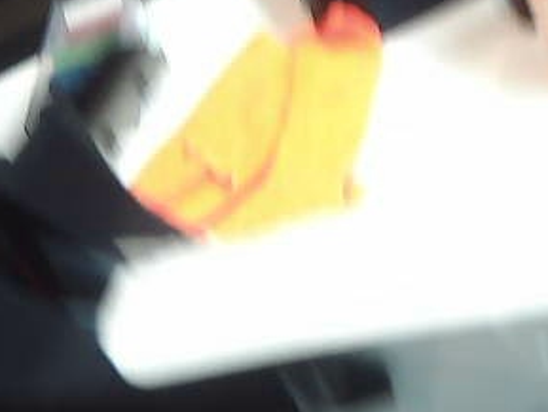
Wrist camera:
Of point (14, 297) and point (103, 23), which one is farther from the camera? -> Point (103, 23)
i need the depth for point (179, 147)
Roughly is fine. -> 634 millimetres
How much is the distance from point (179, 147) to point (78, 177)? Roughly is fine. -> 464 millimetres
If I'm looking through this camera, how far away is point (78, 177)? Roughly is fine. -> 172 millimetres
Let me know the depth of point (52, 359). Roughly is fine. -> 149 millimetres
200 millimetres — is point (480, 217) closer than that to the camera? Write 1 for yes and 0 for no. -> 1
